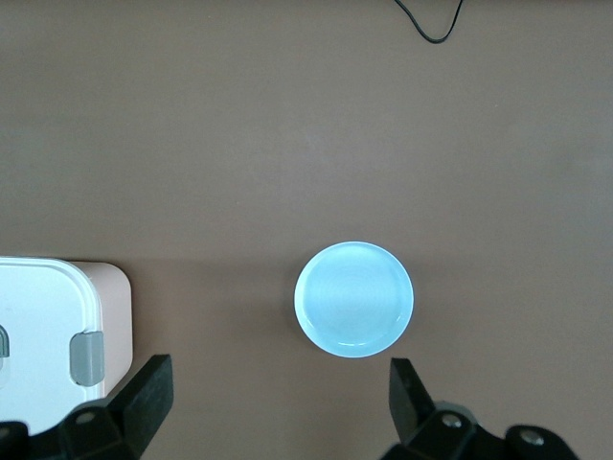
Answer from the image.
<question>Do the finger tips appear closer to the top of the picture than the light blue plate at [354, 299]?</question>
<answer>nope</answer>
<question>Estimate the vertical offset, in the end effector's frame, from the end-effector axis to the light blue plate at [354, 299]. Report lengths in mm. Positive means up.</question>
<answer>-97</answer>
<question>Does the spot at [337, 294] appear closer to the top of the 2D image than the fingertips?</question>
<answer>yep</answer>
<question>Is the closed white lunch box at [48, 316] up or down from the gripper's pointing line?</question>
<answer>down</answer>
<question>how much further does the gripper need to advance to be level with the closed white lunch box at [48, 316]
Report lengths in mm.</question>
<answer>279</answer>
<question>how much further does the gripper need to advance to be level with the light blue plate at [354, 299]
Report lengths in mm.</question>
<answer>417</answer>
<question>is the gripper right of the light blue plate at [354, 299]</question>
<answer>nope</answer>
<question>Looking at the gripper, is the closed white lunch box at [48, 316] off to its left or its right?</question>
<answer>left</answer>
